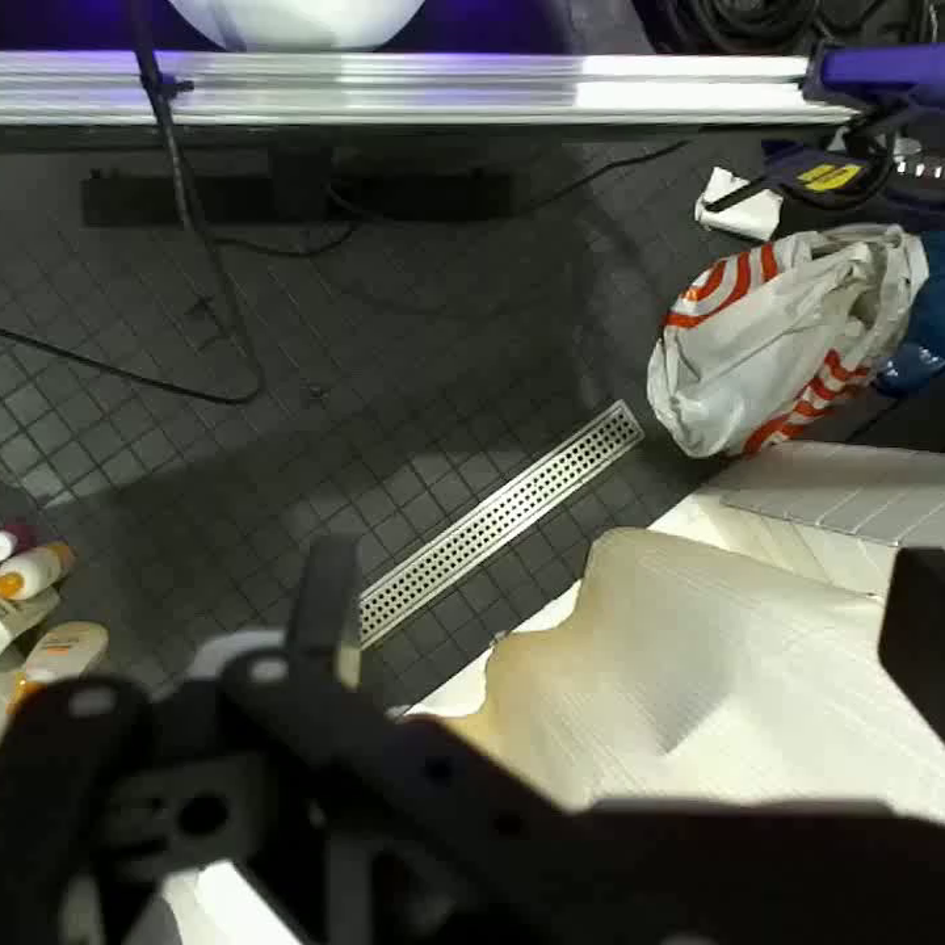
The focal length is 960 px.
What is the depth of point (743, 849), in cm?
8.9
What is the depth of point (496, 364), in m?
1.474
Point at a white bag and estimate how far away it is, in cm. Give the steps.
Position in the image: (788, 319)
Opposite edges: (662, 421), (905, 233)
Size in pixels = sqrt((905 - 662)**2 + (421 - 233)**2) = 307 px
True size ~ 43.5 cm
Depth = focal length * true size / size in pixels = 960 * 43.5 / 307 = 136.0 cm
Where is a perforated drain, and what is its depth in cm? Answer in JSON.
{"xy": [612, 435], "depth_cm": 150.0}
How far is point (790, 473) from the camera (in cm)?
132.8
